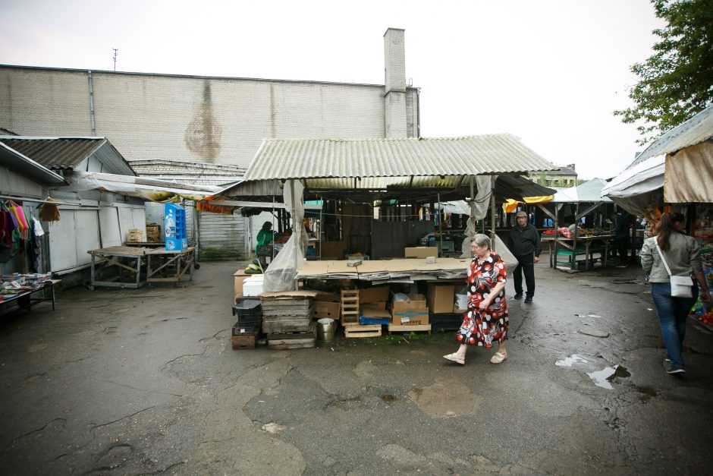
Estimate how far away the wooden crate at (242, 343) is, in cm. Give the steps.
Edge pixels: (231, 342), (256, 342)
Real size ≈ 40.0 cm
Size in pixels = 256 − 231 = 25 px
Focal length ≈ 350 px
Distance from the camera = focal length × real size ÷ size in pixels = 350 × 40.0 ÷ 25 = 560.0 cm
